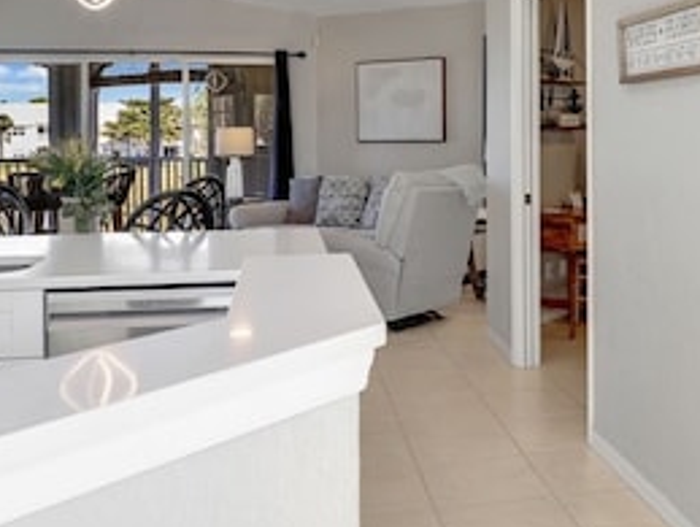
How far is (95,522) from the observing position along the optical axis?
909 millimetres

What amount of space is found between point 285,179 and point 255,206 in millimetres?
908

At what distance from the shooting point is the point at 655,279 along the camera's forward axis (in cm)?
288

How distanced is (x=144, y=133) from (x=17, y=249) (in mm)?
6138

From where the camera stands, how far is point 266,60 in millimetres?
8276

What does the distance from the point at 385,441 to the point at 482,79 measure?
4.39 m

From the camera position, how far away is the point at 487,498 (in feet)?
10.3

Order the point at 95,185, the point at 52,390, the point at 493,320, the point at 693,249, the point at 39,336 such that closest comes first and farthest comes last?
the point at 52,390
the point at 39,336
the point at 693,249
the point at 95,185
the point at 493,320

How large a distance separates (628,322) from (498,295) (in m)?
1.84

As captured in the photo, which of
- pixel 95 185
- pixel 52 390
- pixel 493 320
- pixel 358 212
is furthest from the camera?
pixel 358 212

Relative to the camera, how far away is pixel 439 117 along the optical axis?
7.61m

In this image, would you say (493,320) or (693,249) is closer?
(693,249)

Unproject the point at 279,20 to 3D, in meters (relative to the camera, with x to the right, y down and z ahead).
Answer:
(-0.69, -2.41, 8.16)

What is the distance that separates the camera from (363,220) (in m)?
7.03

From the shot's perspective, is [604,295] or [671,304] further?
[604,295]

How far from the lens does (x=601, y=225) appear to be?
10.9ft

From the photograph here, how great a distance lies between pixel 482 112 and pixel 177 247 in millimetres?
5215

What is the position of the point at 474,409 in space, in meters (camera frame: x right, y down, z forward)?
(0.58, 0.64, 4.04)

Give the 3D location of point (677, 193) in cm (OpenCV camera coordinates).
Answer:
(105, -23, 266)

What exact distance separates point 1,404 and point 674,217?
2305 millimetres

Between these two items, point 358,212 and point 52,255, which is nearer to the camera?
point 52,255

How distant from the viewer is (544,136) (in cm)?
584

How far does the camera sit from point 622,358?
3187 mm
